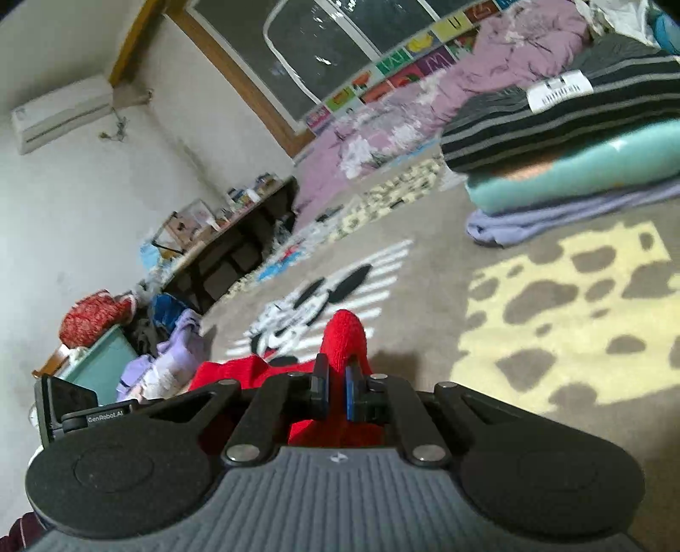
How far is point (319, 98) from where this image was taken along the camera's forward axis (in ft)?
4.858

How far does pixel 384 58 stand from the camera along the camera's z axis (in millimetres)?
1209

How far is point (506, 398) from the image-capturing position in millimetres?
125

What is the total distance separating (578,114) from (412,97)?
1242 millimetres

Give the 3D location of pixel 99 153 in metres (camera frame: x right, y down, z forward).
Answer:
(-1.613, -0.910, 1.564)

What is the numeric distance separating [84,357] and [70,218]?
101.1cm

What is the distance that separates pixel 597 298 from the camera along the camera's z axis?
4.84 inches

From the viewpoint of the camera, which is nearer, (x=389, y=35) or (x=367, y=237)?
(x=367, y=237)

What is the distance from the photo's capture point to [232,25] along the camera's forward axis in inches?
53.22

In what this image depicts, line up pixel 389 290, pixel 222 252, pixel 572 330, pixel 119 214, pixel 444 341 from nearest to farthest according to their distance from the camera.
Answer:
pixel 572 330
pixel 444 341
pixel 389 290
pixel 119 214
pixel 222 252

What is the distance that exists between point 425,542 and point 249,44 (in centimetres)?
207.8

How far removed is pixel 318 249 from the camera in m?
0.630

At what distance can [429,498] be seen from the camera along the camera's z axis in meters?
0.043

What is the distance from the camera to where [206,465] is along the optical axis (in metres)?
0.050

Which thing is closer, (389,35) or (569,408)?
(569,408)

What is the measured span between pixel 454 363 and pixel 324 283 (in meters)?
0.269

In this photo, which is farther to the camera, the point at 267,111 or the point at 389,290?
the point at 267,111

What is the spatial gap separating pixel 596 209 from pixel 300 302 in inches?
14.40

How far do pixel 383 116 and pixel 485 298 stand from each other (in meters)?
1.247

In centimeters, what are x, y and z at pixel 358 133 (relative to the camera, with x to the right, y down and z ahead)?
(9.6, -65.6, 124.8)

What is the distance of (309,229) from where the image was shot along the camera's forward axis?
3.099ft

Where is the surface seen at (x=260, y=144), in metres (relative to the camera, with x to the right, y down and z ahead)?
(-0.477, -0.893, 1.811)

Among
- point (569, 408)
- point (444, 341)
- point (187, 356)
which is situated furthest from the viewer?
point (187, 356)
